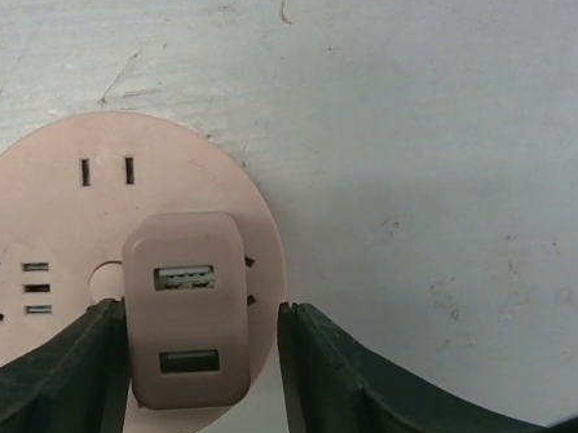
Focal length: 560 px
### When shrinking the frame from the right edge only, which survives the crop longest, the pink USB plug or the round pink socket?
The round pink socket.

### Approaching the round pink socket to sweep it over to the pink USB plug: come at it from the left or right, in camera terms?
Left.

